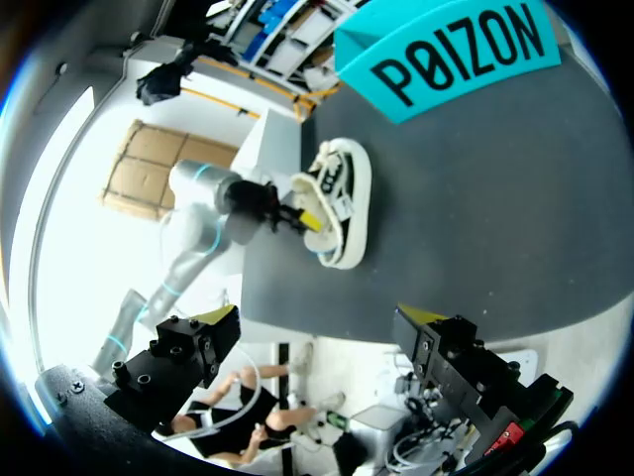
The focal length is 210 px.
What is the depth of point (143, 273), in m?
1.10
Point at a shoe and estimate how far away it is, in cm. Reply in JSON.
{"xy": [333, 190], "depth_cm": 33.0}
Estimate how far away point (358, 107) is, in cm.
43.6
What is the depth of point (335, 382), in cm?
119.4
